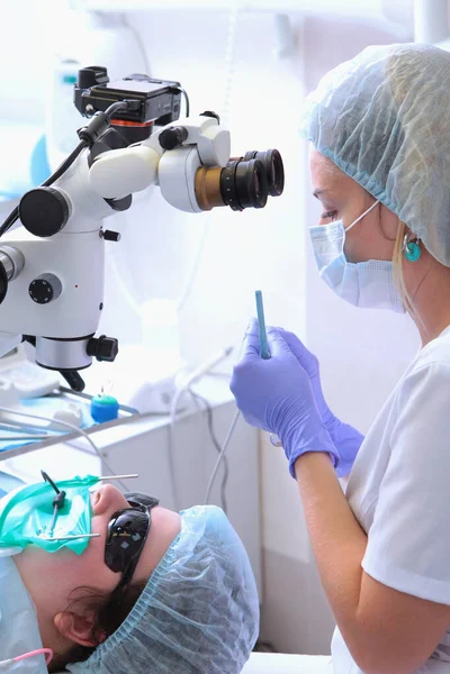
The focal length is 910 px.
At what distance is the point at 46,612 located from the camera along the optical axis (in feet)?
4.27

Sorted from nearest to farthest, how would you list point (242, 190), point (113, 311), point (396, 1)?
point (242, 190) < point (396, 1) < point (113, 311)

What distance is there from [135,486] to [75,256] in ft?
3.47

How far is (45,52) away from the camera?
273 centimetres

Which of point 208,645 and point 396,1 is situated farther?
point 396,1

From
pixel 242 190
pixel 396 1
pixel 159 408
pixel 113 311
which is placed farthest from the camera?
pixel 113 311

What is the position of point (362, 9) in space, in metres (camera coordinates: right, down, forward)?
(0.29, -0.69, 1.92)

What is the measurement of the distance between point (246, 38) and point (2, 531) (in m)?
1.45

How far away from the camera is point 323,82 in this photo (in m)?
1.35

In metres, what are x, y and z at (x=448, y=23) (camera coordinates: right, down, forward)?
(0.43, -0.61, 1.76)

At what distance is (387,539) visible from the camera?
3.55 ft

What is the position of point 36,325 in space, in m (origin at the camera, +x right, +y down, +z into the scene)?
(-0.26, -0.02, 1.24)

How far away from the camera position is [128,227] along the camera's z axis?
8.86 ft

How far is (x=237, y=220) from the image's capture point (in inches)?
97.0

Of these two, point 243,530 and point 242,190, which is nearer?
point 242,190

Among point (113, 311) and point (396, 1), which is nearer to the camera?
point (396, 1)

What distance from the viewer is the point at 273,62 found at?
224 centimetres

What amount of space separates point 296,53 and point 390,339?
0.72 m

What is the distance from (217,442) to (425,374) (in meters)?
1.35

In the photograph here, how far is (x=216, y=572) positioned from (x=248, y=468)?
1215mm

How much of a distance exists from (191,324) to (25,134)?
0.74m

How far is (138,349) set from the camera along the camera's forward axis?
246 centimetres

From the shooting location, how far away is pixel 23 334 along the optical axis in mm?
1268
